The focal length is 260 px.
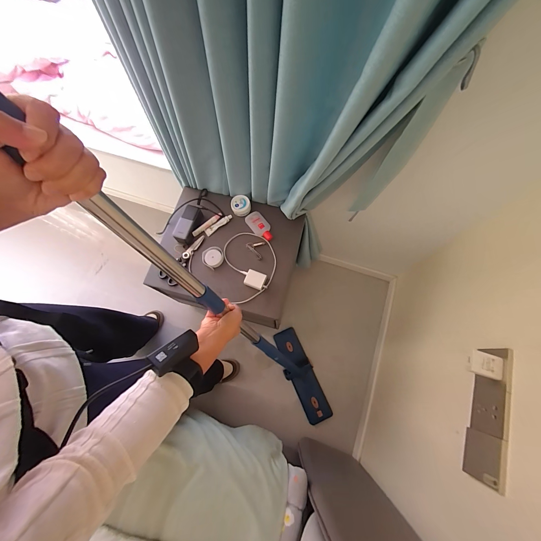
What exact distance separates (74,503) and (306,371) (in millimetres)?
981

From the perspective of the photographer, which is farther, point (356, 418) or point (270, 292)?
point (356, 418)

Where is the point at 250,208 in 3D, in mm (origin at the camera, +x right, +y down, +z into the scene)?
(-72, -221, 918)

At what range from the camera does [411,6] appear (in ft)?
0.911

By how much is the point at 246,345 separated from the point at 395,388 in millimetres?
1305

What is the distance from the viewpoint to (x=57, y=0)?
1.248 metres

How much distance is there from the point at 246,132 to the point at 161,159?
481mm

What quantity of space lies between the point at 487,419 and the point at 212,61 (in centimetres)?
91.4

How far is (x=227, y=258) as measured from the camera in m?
0.883

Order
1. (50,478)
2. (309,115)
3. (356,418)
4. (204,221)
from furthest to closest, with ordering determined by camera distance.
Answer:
(356,418) > (204,221) > (309,115) > (50,478)

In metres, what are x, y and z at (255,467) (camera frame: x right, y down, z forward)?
(-0.038, 0.496, 0.651)

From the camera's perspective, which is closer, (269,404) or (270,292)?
(270,292)

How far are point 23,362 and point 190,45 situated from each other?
601 mm

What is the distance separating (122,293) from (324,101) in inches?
50.43

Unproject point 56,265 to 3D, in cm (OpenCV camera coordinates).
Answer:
(-104.4, -2.6, 126.3)

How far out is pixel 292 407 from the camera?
4.328 ft

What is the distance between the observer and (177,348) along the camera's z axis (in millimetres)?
365

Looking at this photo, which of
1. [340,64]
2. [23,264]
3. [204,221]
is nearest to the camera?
[340,64]

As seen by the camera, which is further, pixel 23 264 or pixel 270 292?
pixel 23 264

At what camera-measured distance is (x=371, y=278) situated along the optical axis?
49.92 inches

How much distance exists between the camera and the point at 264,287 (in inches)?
33.16

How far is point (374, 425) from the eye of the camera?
3.375 ft

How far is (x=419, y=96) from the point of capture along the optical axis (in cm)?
38.2
